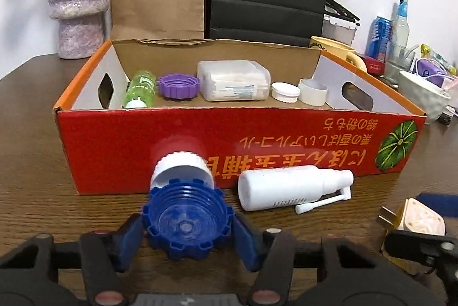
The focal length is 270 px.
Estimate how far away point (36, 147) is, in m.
0.24
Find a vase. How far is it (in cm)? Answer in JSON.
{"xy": [79, 3], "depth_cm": 44.0}
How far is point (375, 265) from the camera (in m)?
0.07
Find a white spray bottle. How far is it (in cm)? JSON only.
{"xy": [290, 187], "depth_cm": 17.0}
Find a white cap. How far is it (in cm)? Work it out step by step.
Location: (179, 166)
Endpoints: (153, 171), (209, 169)
Span in pixels = sqrt((209 - 153)^2 + (171 - 169)^2) = 56 px
Physical span: about 3.5 cm
Distance from the camera = focal length * physical span / span in pixels = 270 * 3.5 / 56 = 16.9 cm
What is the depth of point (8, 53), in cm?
58.5
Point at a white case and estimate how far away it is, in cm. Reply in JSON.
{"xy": [232, 81], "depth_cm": 31.9}
